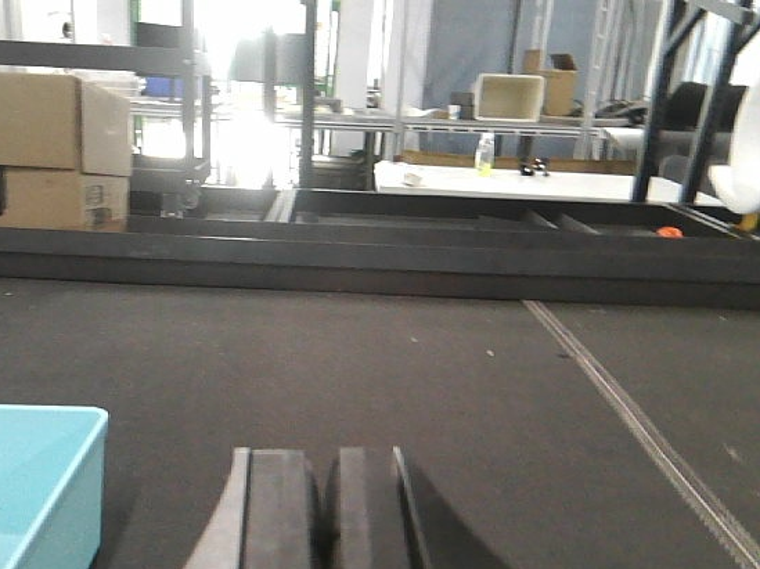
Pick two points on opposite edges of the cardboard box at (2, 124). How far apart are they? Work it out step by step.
Real span ≈ 13.1 cm
Edge pixels: (0, 164), (6, 72)
Apparent span = √((6 - 0)² + (164 - 72)²) = 92 px
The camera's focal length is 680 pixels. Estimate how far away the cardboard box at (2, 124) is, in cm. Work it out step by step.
Depth = focal length × real span / apparent span = 680 × 13.1 / 92 = 96.8 cm
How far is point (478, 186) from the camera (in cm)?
235.7
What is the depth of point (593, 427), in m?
0.669
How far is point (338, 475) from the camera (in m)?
0.104
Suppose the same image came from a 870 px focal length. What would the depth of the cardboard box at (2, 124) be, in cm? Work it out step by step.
Depth = focal length × real span / apparent span = 870 × 13.1 / 92 = 123.9 cm
